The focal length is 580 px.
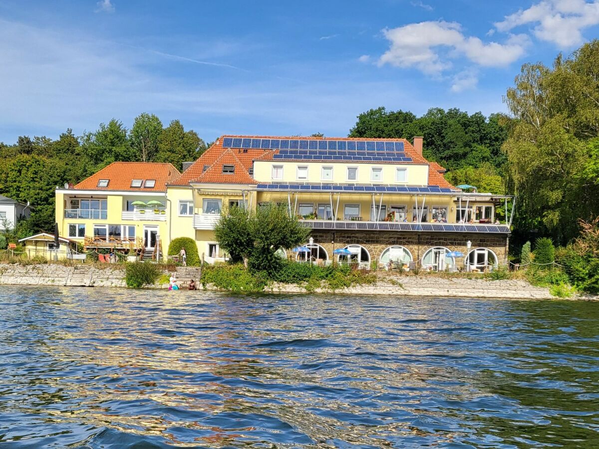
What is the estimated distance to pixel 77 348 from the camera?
18531mm

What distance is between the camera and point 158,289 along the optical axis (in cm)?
3953

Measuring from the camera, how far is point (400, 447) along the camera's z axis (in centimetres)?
1025

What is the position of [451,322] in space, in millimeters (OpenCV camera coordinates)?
(6940, 4479, 26469)

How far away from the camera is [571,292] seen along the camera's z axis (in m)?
39.4

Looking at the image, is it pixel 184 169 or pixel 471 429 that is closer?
pixel 471 429

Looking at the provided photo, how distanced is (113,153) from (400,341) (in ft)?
207

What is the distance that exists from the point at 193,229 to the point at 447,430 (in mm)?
39034

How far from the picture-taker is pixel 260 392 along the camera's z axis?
13641 mm

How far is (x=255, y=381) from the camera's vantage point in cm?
1473

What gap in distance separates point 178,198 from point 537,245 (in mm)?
29138

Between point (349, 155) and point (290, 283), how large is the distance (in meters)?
15.7

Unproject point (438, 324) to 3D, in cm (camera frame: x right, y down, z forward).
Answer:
(621, 445, 2591)

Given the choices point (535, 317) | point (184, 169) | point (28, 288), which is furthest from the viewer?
point (184, 169)

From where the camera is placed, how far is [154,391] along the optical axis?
44.6 ft

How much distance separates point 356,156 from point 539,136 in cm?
1484

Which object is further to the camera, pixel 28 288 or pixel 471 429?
pixel 28 288

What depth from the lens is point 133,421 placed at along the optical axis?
36.9 ft

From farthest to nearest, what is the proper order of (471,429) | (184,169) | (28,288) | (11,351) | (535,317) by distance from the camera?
(184,169) → (28,288) → (535,317) → (11,351) → (471,429)

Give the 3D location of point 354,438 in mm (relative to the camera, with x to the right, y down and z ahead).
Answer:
(1016, 3940, 10680)

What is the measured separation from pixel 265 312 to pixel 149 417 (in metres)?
17.0

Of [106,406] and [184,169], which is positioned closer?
[106,406]

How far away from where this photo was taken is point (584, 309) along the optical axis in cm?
3322
